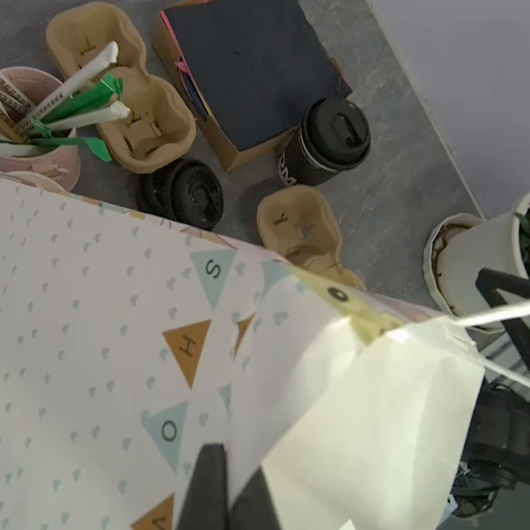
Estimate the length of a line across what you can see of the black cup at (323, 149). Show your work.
Physical size ≈ 7.6 cm
Opposite edges: (306, 111), (335, 173)
Size in pixels = √((335 − 306)² + (173 − 111)²) = 68 px
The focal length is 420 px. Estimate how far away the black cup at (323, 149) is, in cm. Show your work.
Depth = focal length × physical size / size in pixels = 420 × 7.6 / 68 = 46.9 cm
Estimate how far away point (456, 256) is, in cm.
54.8
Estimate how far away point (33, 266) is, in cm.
18.7
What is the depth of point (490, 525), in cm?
53.7
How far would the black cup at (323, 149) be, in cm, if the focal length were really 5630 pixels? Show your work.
Depth = focal length × physical size / size in pixels = 5630 × 7.6 / 68 = 629.2 cm
